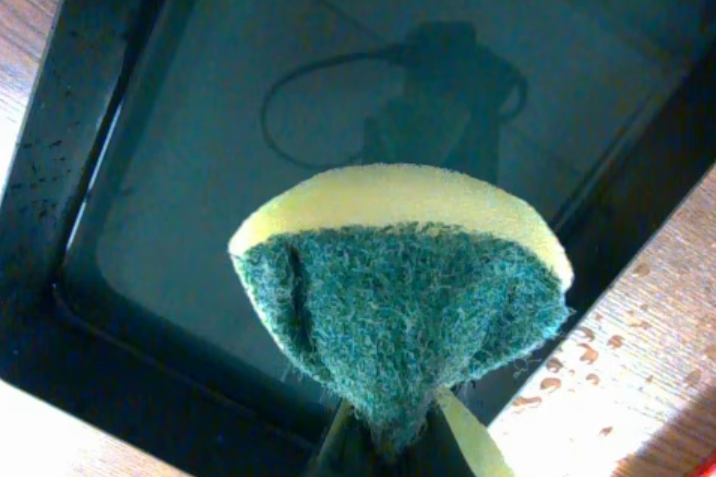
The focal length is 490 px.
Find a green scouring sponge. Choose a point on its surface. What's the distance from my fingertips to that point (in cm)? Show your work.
Where the fingertips would meet: at (388, 399), depth ≈ 9.5 cm
Green scouring sponge: at (403, 269), depth ≈ 6.9 cm
Ahead = object depth − fingertip depth = 6.9 − 9.5 = -2.6 cm
Right of the fingertips ≈ 0.2 cm
Down from the fingertips ≈ -2.8 cm
Distance = √(ahead² + right² + down²) = √((-2.6)² + 0.2² + (-2.8)²) = 3.8 cm
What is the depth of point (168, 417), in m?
0.206
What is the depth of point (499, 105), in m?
0.177
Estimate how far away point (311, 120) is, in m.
0.184
